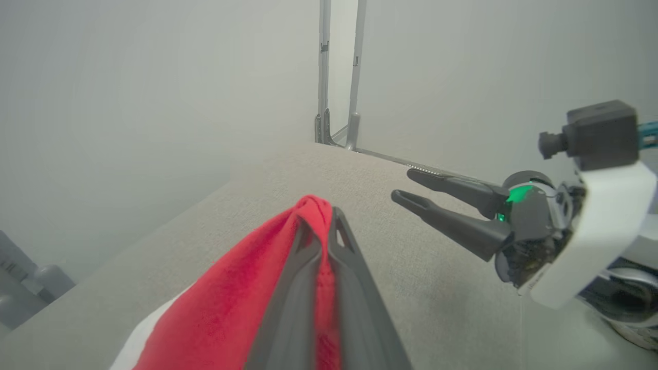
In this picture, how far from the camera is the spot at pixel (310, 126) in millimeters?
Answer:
about 1089 millimeters
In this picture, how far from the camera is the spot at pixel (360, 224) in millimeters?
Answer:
about 405 millimeters
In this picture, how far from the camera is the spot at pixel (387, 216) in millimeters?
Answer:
about 431 millimeters
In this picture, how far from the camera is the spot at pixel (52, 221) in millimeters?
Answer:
about 450 millimeters
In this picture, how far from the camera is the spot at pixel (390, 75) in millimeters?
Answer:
about 875 millimeters
